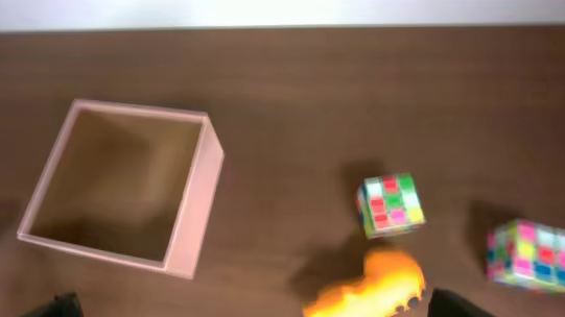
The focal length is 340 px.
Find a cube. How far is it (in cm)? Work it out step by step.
Pixel: (532, 254)
Edges: (528, 288), (537, 224)
Size in the image = √((537 − 528)² + (288 − 224)²) = 65 px
Physical size ≈ 7.3 cm
Depth = focal length × physical size ÷ size in the image = 340 × 7.3 ÷ 65 = 38.2 cm
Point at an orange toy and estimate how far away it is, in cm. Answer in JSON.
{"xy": [350, 311], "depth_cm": 36.0}
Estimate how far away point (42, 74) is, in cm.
61.4
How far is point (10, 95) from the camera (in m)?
0.60
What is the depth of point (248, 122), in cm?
52.1
